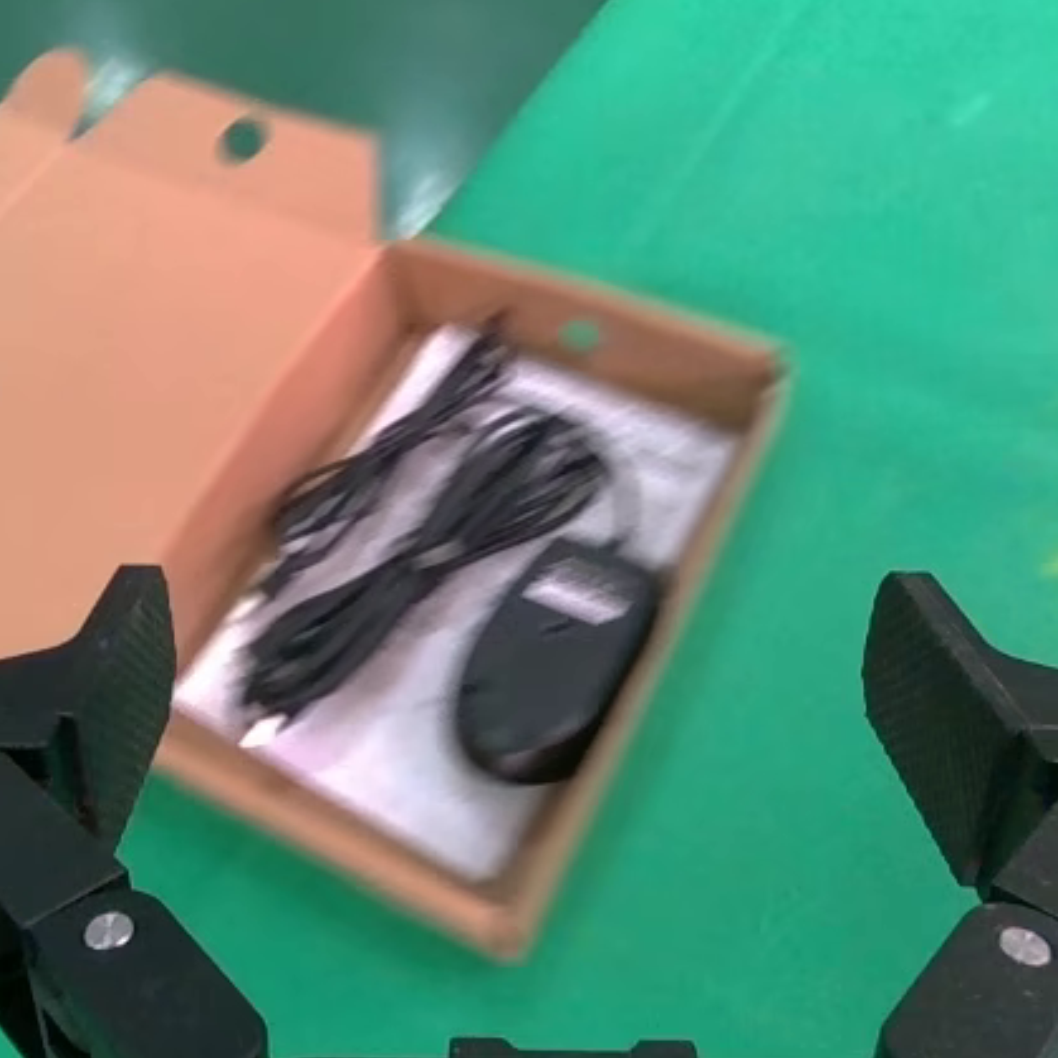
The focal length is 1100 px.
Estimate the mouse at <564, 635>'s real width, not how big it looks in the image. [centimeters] 5.3 cm
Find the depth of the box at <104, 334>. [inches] 18.7 in
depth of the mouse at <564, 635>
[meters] 0.395 m
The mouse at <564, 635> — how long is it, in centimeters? 9.5 cm
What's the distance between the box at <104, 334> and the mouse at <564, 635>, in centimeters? 24.1 cm
